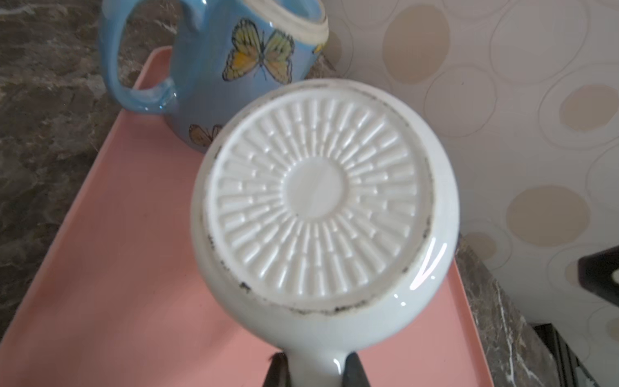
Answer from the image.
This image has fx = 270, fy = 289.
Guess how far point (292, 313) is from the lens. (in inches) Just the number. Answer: 2.7
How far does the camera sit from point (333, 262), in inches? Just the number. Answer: 3.0
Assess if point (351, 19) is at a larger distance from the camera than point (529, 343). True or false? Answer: true
